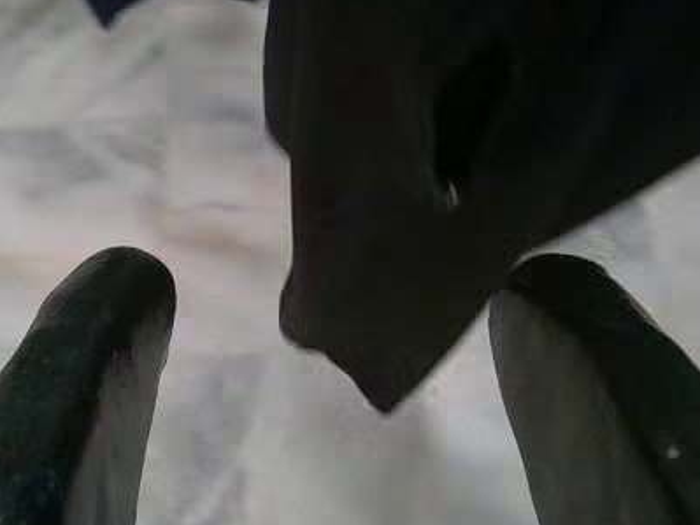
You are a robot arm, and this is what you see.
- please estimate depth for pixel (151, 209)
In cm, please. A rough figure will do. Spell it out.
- eighty-seven centimetres
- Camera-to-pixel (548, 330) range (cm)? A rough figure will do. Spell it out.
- nine centimetres
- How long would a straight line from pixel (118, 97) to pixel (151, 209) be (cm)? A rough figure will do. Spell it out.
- nineteen centimetres
